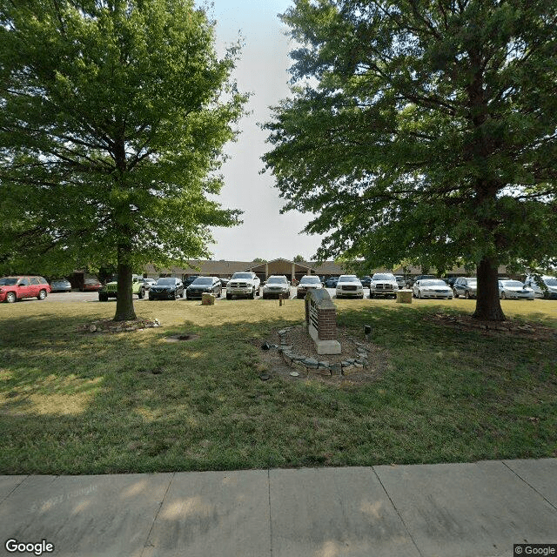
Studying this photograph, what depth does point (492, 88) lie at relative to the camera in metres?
7.69

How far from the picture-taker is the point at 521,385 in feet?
18.5

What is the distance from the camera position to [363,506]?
112 inches

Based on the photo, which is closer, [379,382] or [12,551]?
[12,551]

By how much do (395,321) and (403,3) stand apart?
962 centimetres

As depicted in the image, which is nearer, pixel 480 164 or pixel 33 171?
pixel 480 164

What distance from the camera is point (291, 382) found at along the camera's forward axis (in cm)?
561

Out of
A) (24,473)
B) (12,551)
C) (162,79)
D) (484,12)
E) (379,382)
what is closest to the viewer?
(12,551)

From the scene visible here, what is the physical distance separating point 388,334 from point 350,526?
23.0ft

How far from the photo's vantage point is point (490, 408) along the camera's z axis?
476 cm

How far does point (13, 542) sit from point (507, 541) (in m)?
4.06

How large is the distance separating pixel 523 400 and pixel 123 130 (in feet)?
37.8

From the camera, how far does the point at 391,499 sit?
2.94 m

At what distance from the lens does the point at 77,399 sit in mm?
5023

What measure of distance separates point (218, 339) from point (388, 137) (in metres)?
7.59

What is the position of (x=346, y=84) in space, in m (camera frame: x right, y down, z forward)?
(2.09, -5.93, 9.22)

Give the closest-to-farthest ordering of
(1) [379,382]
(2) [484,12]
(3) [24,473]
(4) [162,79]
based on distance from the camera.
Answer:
(3) [24,473] → (1) [379,382] → (2) [484,12] → (4) [162,79]

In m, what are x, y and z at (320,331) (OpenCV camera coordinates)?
(0.98, 1.23, 7.02)

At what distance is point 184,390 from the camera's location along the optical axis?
5359 mm

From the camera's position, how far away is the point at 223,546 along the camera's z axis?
2.42 metres

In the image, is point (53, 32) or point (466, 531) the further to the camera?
point (53, 32)

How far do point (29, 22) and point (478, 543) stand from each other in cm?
1234

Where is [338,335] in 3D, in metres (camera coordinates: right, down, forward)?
(1.75, 1.64, 8.69)
